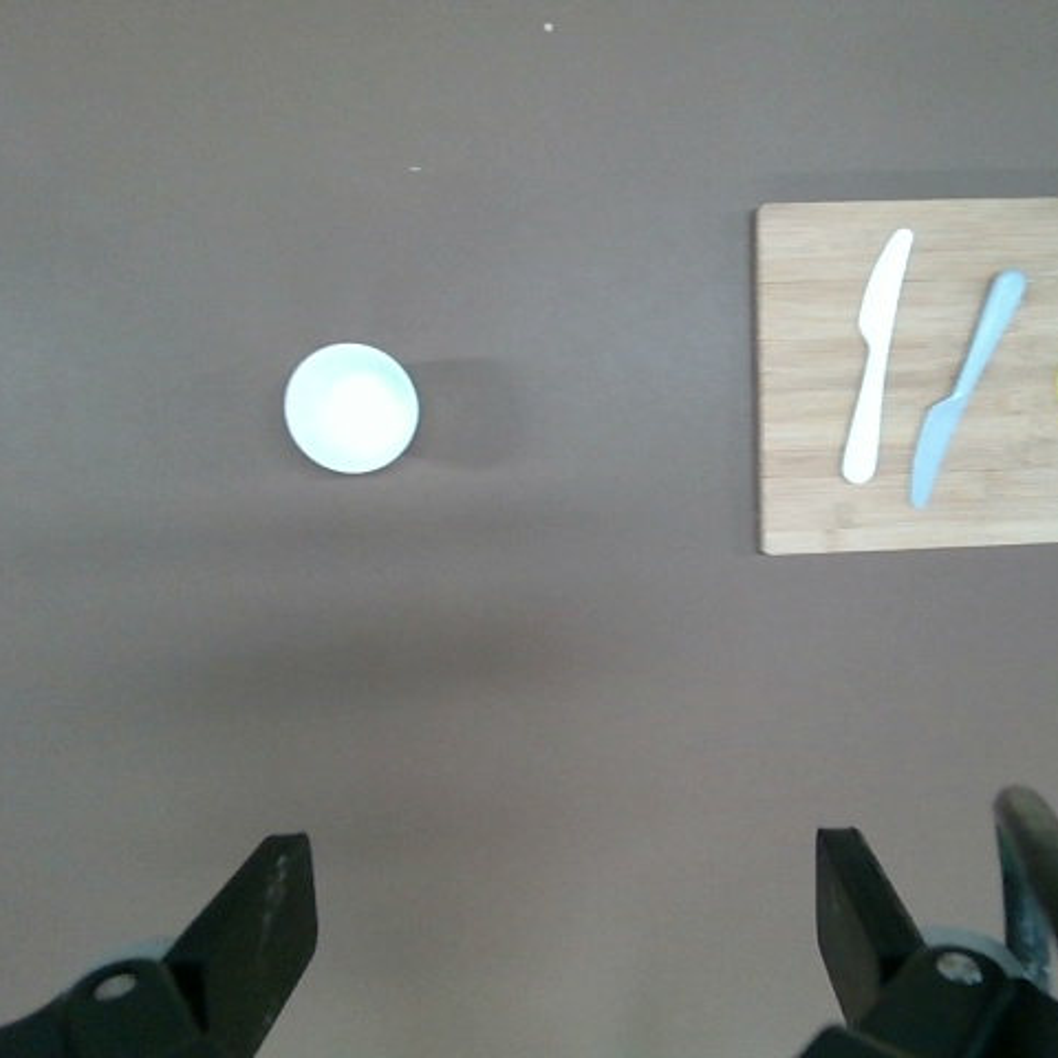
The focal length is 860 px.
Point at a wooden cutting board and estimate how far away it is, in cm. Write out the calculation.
Location: (1028, 474)
Edges: (992, 201), (997, 543)
Size in the image = √((997 − 992)² + (543 − 201)²) = 342 px
Real size ≈ 24.0 cm
Distance = focal length × real size ÷ size in the image = 860 × 24.0 ÷ 342 = 60.4 cm
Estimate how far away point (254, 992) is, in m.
0.12
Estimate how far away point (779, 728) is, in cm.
63.7
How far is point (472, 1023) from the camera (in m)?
0.66
